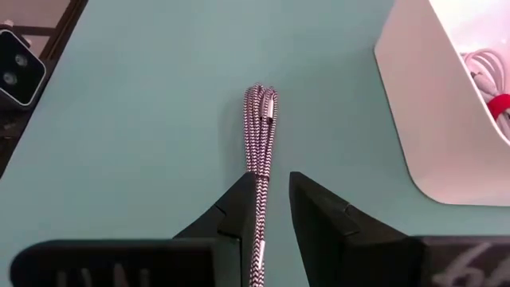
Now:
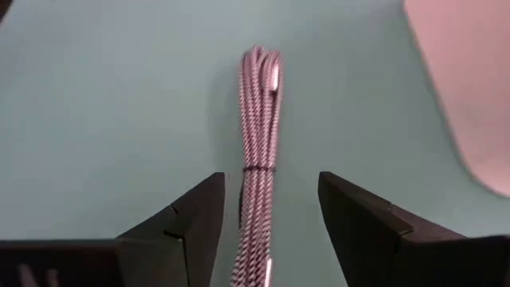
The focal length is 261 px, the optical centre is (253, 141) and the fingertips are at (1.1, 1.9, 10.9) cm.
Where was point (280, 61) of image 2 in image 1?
[275, 96]
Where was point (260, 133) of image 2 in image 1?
[259, 149]
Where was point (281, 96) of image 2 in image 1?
[275, 122]
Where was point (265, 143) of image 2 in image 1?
[263, 157]
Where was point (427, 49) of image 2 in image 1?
[388, 89]
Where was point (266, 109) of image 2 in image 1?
[264, 132]
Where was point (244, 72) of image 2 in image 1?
[247, 103]
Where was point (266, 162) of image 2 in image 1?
[263, 171]
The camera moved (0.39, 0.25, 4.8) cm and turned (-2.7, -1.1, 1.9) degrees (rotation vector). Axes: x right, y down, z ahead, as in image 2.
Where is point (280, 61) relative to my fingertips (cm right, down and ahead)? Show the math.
Match in image 1: (275, 96)
Lens distortion: small
Without the rotation = (275, 96) rotated by (2.7, 1.1, -1.9) degrees = (279, 82)
Parallax in y = 82 - 61 = 21 px
Pixels from centre = 82 - 141 = -59 px
Depth = (focal length * move down - pixels from centre * move ahead) / parallax = (261 * 0.25 - (-59) * 4.8) / 21 = (65.25 - (-283.2)) / 21 = 348.45 / 21 = 16.6 cm
Right of the camera = (x - centre x) * depth / focal length = (280 - 253) * 16.6 / 261 = 1.7 cm
Down from the camera = (y - centre y) * depth / focal length = (61 - 141) * 16.6 / 261 = -5.1 cm
Offset = (right, down, depth) - fingertips = (1.7, -5.1, 16.6) - (1.1, 1.9, 10.9) = (0.6, -7.0, 5.7) cm
Would closing now pinch that exact spot? no
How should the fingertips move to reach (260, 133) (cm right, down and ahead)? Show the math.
Match in image 1: (259, 149)
Lens distortion: small
Without the rotation = (259, 149) rotated by (2.7, 1.1, -1.9) degrees = (264, 136)
Parallax in x = 264 - 260 = 4 px, too small to triangulate
Estimated depth ≈ 14.2 cm
Right of the camera = (x - centre x) * depth / focal length = (260 - 253) * 14.2 / 261 = 0.4 cm
Down from the camera = (y - centre y) * depth / focal length = (133 - 141) * 14.2 / 261 = -0.4 cm
Offset = (right, down, depth) - fingertips = (0.4, -0.4, 14.2) - (1.1, 1.9, 10.9) = (-0.7, -2.3, 3.3) cm
Would closing now pinch that exact spot? no
